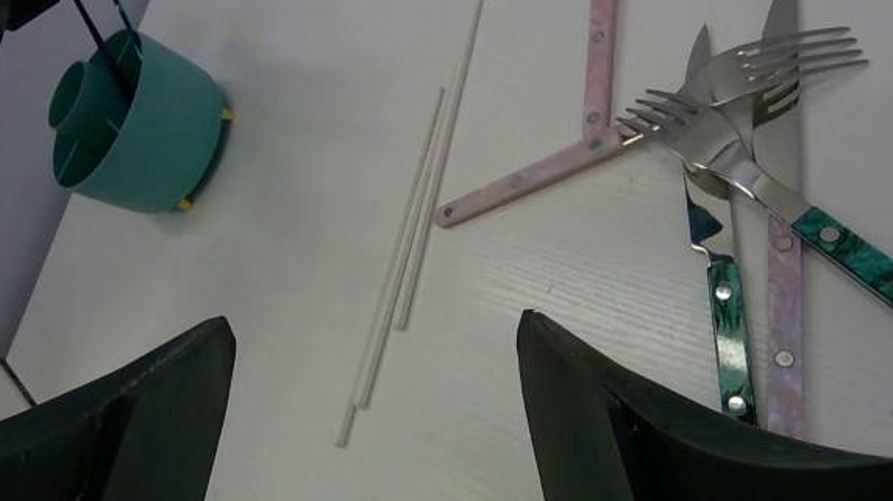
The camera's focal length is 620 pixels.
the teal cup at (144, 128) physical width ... 6 inches.
